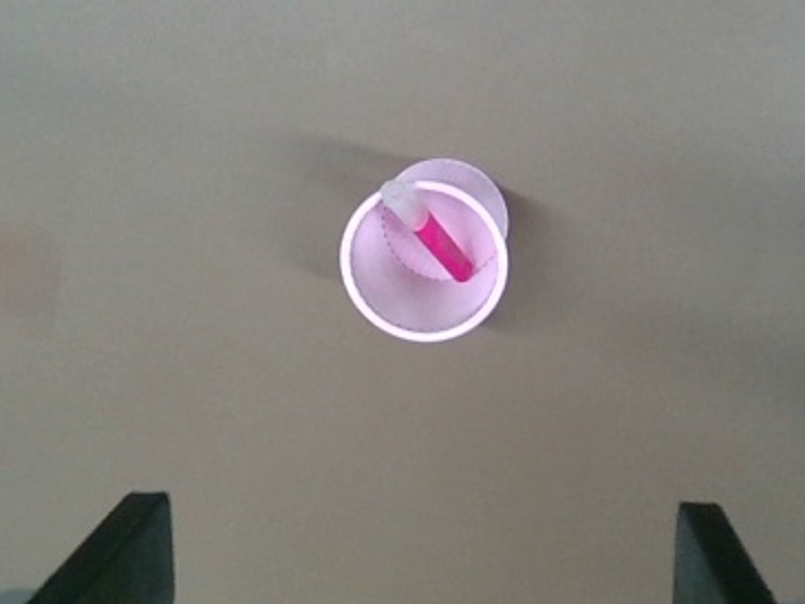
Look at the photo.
Distance from the fingertips to the pink cup seen at 426,296: 360 mm.
The gap between the jaw tips and the marker seen at 439,239 is about 332 mm.
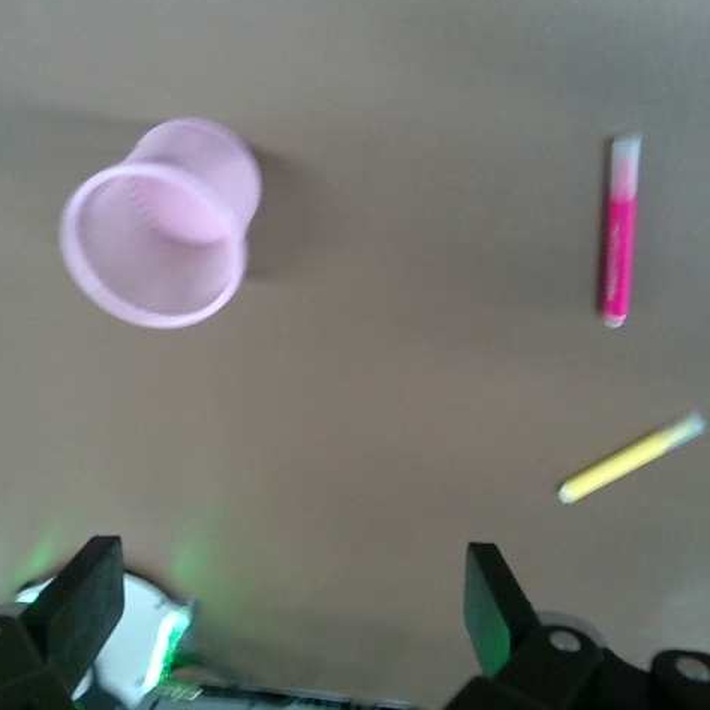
Distance from the fingertips to the pink cup seen at 159,222: 281 mm.
The gap between the jaw tips and the pink marker seen at 619,229 is about 325 mm.
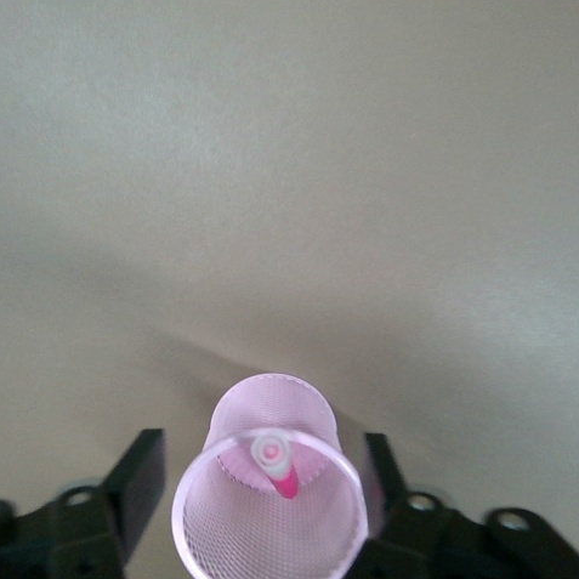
Distance from the fingertips to the pink cup seen at 265,532: 122 mm.
The gap between the jaw tips and the pink marker seen at 278,466 is about 81 mm.
